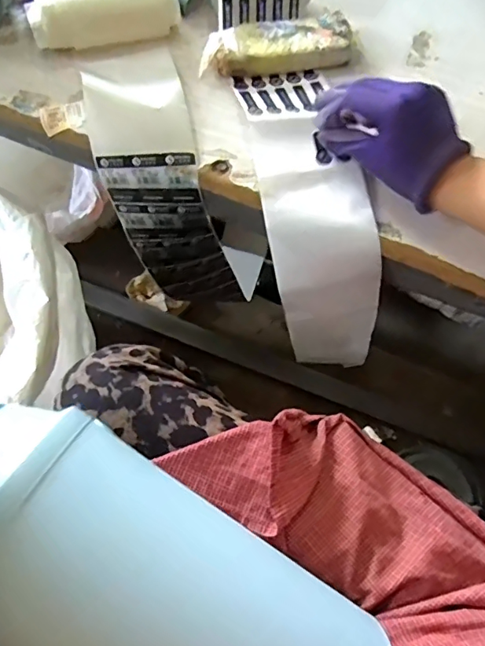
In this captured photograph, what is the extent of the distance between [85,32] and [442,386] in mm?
795

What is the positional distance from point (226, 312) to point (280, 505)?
57.7 cm

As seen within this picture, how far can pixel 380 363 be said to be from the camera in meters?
0.91

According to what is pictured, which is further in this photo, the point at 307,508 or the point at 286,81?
the point at 286,81

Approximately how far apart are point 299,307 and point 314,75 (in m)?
0.24

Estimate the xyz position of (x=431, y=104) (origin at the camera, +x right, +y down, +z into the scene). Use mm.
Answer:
(150, -175, 404)

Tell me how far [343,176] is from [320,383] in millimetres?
465

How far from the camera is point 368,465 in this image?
45.2 centimetres

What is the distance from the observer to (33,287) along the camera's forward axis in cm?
50.5

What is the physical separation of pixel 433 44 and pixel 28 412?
1.793 feet

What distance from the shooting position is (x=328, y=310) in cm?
52.7

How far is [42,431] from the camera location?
328mm

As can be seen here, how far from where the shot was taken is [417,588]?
393 millimetres

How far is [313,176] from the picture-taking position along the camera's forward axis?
470 millimetres

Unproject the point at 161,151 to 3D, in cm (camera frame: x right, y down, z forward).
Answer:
(-7.6, -16.2, 47.2)

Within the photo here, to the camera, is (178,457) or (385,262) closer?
(178,457)

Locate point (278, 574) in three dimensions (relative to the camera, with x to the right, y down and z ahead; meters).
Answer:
(0.025, 0.176, 0.352)

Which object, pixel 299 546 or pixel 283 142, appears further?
pixel 283 142

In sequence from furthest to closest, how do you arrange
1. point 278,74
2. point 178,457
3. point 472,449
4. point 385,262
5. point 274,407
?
point 274,407 → point 472,449 → point 278,74 → point 385,262 → point 178,457

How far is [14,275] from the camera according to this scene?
51.7cm

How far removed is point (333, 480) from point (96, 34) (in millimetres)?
495

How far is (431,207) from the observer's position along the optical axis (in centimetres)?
43.6

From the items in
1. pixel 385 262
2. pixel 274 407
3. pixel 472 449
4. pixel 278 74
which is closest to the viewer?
pixel 385 262
